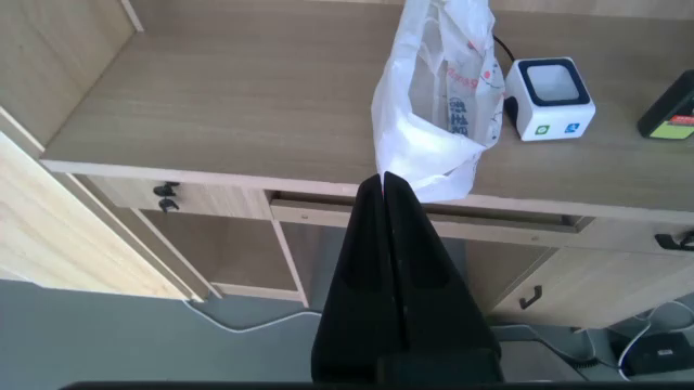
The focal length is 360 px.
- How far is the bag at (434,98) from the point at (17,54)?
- About 586 millimetres.
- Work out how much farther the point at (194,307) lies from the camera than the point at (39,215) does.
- Around 461 millimetres deeper.
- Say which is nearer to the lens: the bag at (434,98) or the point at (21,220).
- The bag at (434,98) is nearer the lens.
